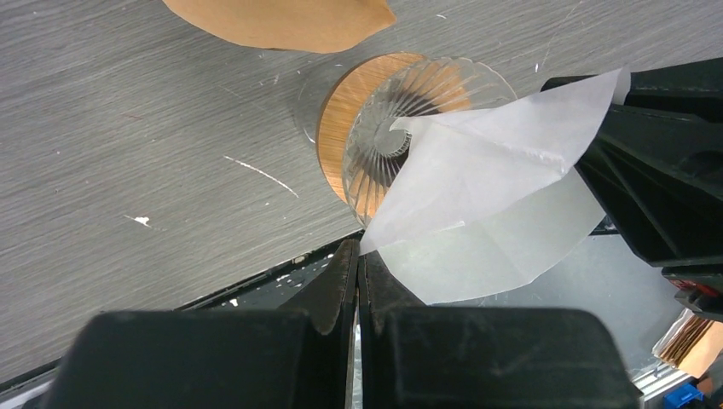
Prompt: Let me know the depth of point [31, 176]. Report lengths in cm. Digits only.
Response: 30.1

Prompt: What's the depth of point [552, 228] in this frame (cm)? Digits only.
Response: 15.5

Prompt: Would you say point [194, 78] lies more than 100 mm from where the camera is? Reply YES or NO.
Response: YES

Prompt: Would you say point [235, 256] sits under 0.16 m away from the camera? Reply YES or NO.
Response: NO

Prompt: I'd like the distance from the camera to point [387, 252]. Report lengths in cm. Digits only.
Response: 15.9

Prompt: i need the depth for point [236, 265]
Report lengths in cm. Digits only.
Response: 38.0

